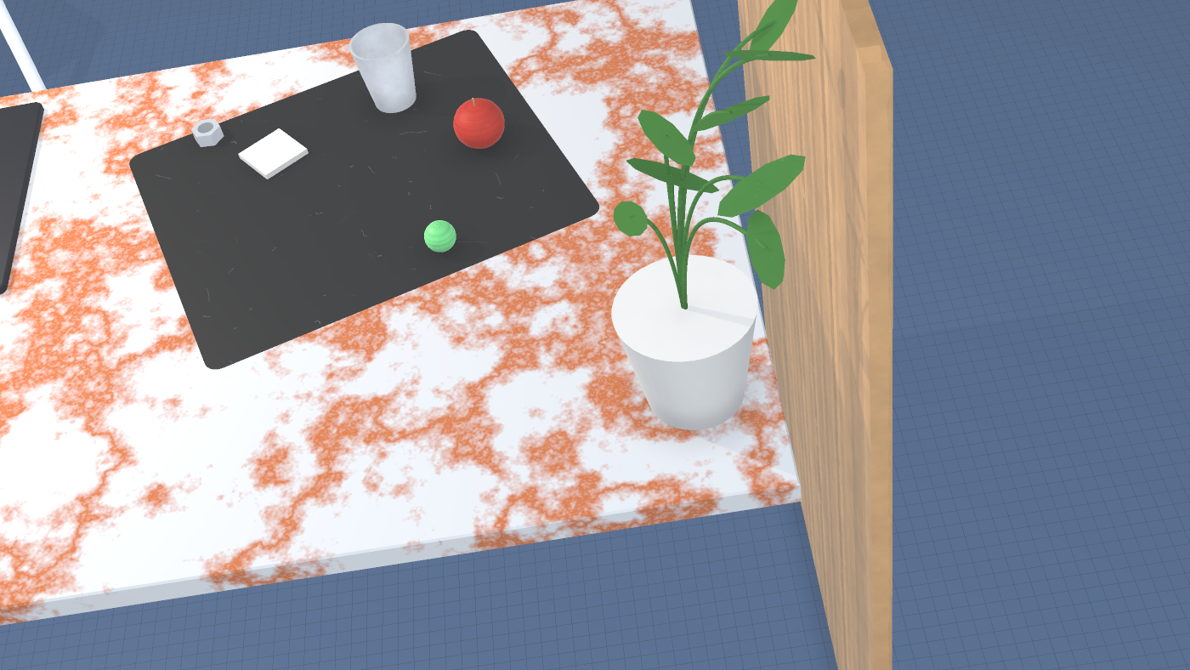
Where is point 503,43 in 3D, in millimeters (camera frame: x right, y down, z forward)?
(-117, -372, 2017)

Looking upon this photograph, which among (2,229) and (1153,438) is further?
(1153,438)

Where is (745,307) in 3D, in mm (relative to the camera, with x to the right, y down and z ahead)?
(140, -26, 1475)

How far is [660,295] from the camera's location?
1.501 meters

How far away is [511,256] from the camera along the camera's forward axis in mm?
1748

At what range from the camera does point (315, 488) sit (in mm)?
1560

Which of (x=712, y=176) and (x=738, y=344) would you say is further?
(x=712, y=176)

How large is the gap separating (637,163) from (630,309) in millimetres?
187

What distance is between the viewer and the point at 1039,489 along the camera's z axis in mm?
2357

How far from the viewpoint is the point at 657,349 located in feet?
4.773

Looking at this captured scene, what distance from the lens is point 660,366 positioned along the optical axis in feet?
4.777

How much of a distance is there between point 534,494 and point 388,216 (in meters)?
0.457

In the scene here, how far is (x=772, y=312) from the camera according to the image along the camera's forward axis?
2.363m

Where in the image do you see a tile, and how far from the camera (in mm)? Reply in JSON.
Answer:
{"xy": [273, 153], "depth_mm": 1917}

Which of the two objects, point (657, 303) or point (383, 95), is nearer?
point (657, 303)

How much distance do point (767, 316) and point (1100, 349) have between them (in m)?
0.541

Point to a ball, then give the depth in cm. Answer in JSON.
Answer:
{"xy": [439, 235], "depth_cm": 174.1}

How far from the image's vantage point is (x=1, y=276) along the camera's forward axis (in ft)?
5.985

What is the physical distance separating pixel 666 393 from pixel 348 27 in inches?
84.06
